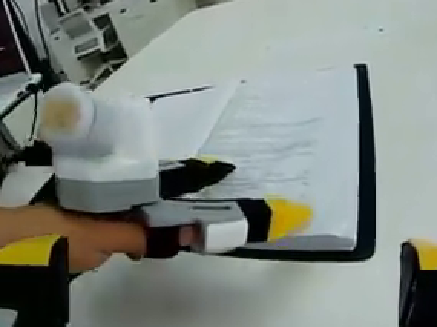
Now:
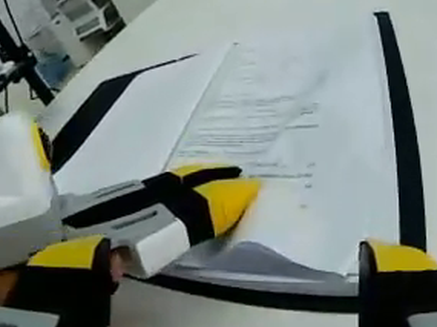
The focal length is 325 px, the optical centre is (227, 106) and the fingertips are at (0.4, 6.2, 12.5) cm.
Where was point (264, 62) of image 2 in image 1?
[265, 99]
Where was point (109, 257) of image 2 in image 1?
[180, 229]
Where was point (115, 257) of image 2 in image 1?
[187, 231]
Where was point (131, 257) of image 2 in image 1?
[199, 235]
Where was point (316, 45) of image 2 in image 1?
[307, 88]
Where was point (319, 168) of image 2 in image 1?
[309, 185]
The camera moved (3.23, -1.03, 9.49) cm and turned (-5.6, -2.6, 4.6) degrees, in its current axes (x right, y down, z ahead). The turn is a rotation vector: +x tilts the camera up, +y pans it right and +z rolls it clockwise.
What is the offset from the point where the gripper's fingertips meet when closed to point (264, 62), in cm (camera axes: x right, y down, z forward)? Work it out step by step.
In image 1: (265, 99)
Lens distortion: too large to triangulate
Estimated depth ~ 34.2 cm
Right of the camera ~ 4.0 cm
Down from the camera ~ -4.8 cm
From the fingertips = (right, down, depth) - fingertips = (4.0, -4.8, 34.2) - (0.4, 6.2, 12.5) = (3.6, -11.0, 21.7) cm
Between the fingers? no
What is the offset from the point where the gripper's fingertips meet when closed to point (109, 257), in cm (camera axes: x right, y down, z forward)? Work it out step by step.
In image 1: (180, 229)
Lens distortion: too large to triangulate
Estimated depth ~ 13.4 cm
Right of the camera ~ -5.5 cm
Down from the camera ~ 7.1 cm
From the fingertips = (right, down, depth) - fingertips = (-5.5, 7.1, 13.4) - (0.4, 6.2, 12.5) = (-5.9, 0.9, 0.9) cm
Between the fingers? no
